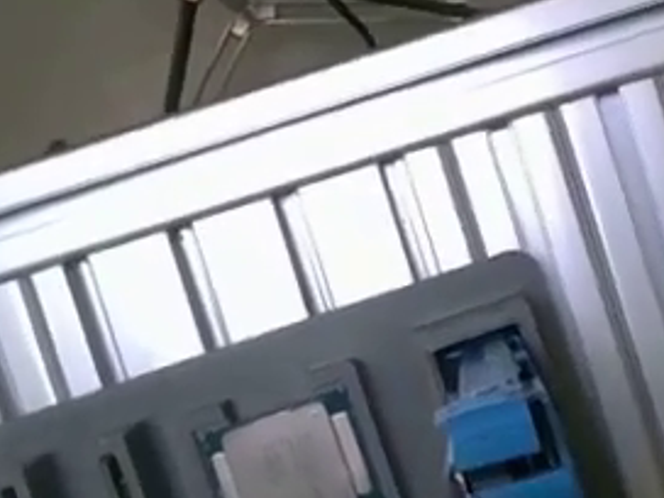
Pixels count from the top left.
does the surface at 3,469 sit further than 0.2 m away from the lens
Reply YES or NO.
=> YES.
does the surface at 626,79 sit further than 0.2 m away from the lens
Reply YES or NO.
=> YES.
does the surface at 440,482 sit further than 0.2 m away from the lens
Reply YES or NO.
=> YES.
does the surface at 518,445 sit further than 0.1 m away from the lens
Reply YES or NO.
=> YES.
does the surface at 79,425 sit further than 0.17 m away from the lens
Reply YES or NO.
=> YES.
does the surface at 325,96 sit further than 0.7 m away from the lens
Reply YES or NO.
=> NO.
